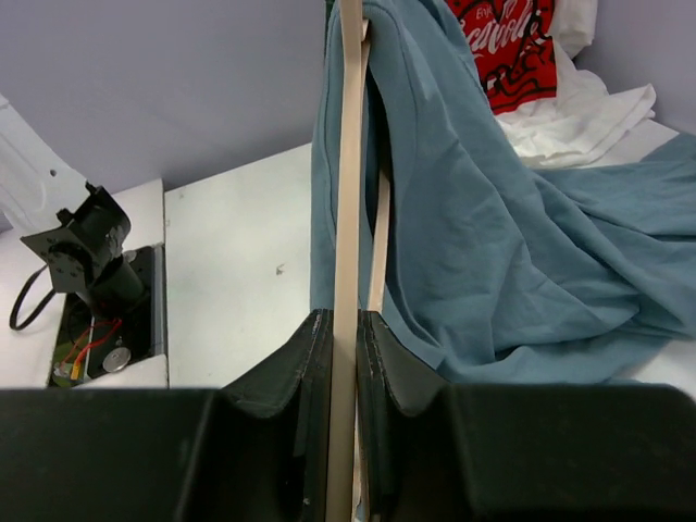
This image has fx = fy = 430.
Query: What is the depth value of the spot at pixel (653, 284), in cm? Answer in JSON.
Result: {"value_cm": 35.9}
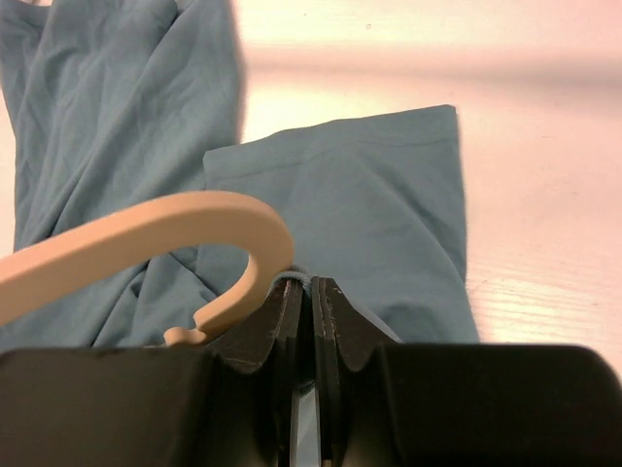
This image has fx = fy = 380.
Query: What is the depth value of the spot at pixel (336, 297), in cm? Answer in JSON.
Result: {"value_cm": 11.5}
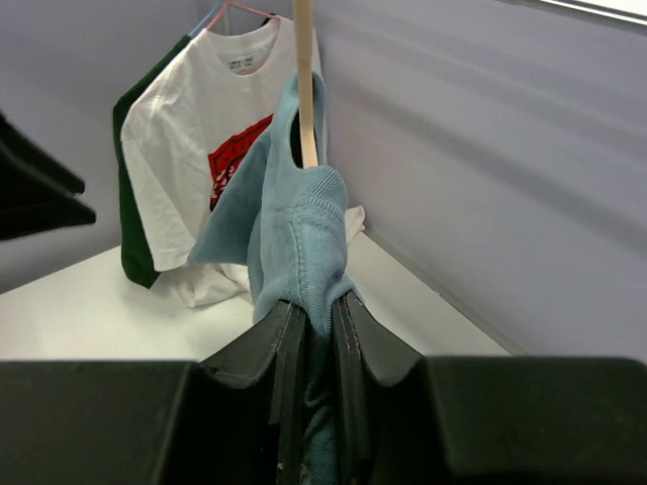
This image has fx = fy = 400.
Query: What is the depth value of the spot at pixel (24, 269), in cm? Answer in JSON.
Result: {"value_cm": 73.6}
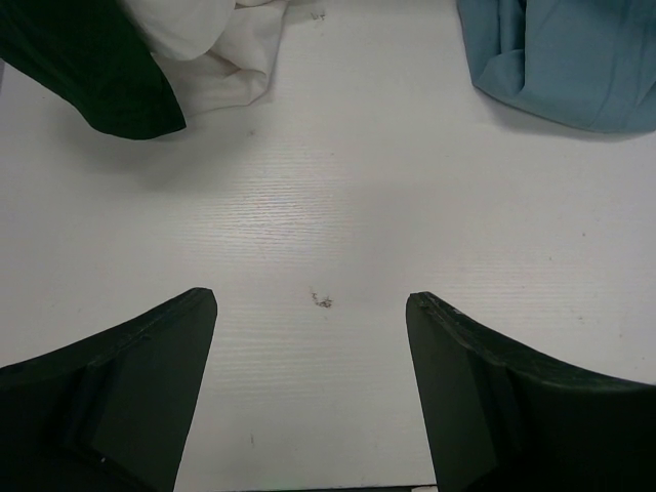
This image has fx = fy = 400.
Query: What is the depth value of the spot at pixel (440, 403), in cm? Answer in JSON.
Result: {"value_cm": 10.8}
